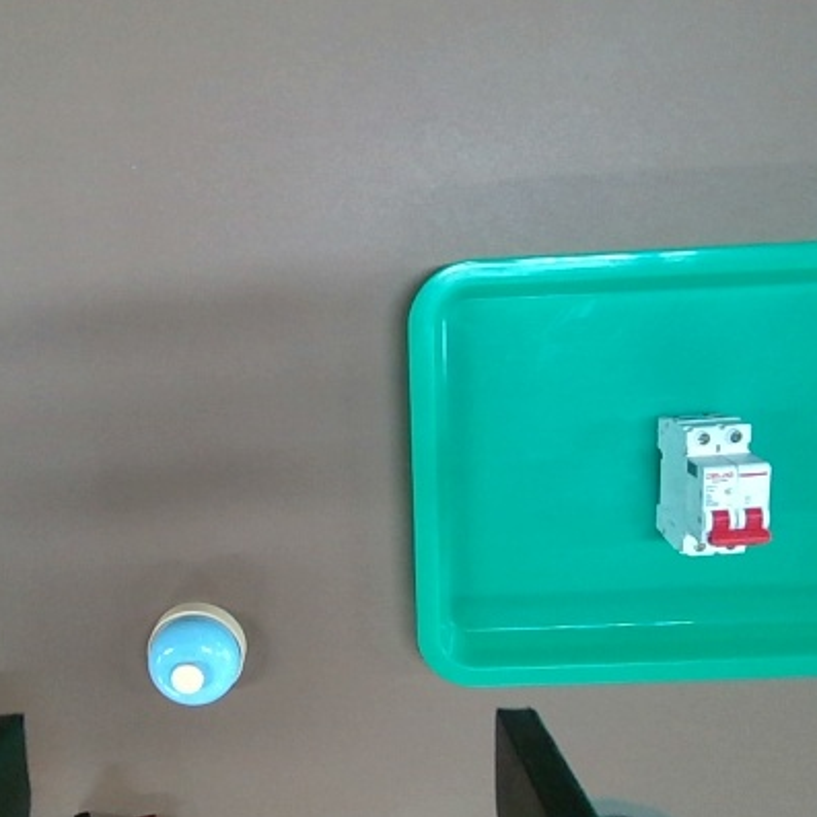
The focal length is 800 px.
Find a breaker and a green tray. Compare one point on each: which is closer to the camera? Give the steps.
Breaker: pixel (713, 513), depth ≈ 42.9 cm
Green tray: pixel (548, 361), depth ≈ 47.8 cm
Depths: 42.9 < 47.8
Closer to the camera: breaker
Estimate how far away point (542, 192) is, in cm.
45.6
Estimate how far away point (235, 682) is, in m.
0.540
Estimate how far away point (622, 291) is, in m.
0.465
